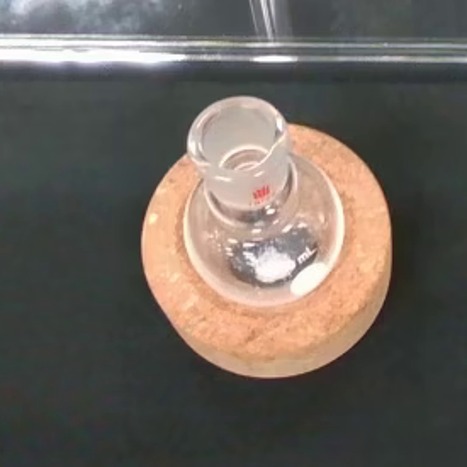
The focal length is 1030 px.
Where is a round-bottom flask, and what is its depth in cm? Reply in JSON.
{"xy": [264, 225], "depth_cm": 29.7}
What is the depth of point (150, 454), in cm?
32.1
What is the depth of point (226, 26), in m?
0.390
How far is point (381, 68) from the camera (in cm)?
38.2
